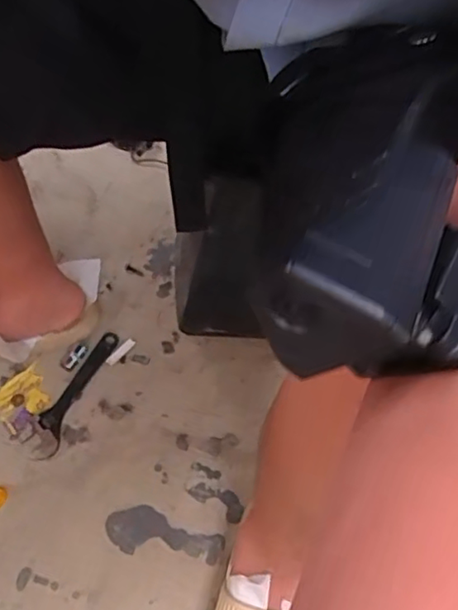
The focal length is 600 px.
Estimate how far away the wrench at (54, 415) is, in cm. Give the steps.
Edges: (12, 438), (118, 335)
Actual span parallel to the image plane ≈ 19.7 cm
Span in the image = √((118 − 12)² + (438 − 335)²) = 148 px
Distance = focal length × actual span ÷ span in the image = 600 × 19.7 ÷ 148 = 79.9 cm
